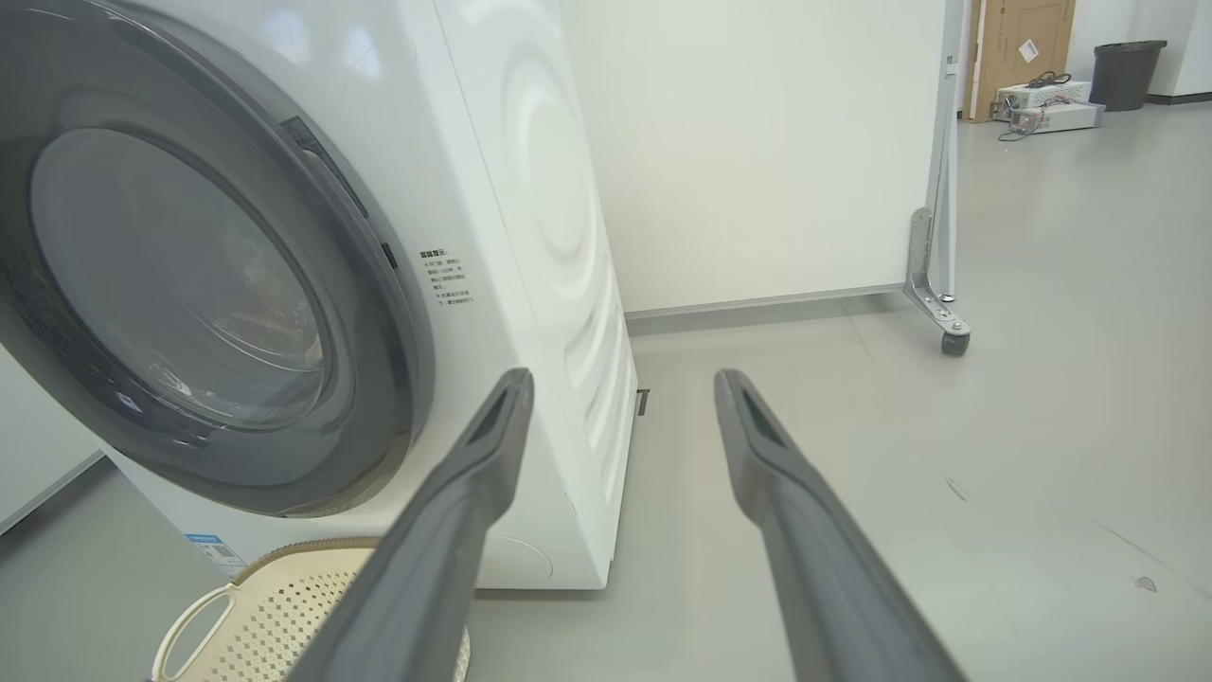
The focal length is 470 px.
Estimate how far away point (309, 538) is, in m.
0.562
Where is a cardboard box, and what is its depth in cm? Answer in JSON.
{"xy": [1020, 26], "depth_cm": 254.2}
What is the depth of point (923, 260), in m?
0.910
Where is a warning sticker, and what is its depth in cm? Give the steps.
Pixel: (443, 266)
Opposite edges: (438, 249), (455, 305)
Apparent span = √((455 - 438)² + (305 - 249)²) = 59 px
True span ≈ 4.3 cm
Depth = focal length × true span / apparent span = 470 × 4.3 / 59 = 34.3 cm
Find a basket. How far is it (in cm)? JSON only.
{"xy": [284, 595], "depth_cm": 56.9}
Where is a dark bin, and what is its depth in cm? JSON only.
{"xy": [1117, 77], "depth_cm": 217.3}
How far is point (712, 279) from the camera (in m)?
0.995
